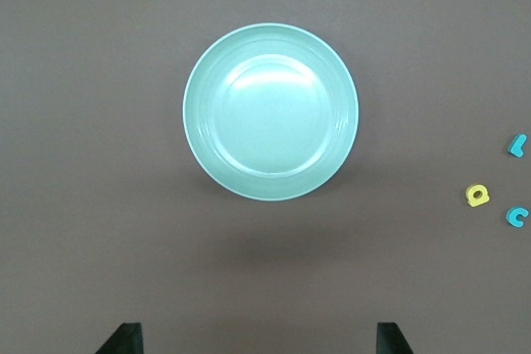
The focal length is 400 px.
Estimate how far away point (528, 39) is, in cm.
45.3
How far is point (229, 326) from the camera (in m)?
0.524
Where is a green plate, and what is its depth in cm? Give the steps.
Position in the image: (270, 100)
Opposite edges: (270, 24), (270, 200)
Size in pixels = 200 - 24 = 176 px
Actual size ≈ 19.6 cm
Depth = focal length × actual size / size in pixels = 400 × 19.6 / 176 = 44.5 cm
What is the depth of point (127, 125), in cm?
47.4
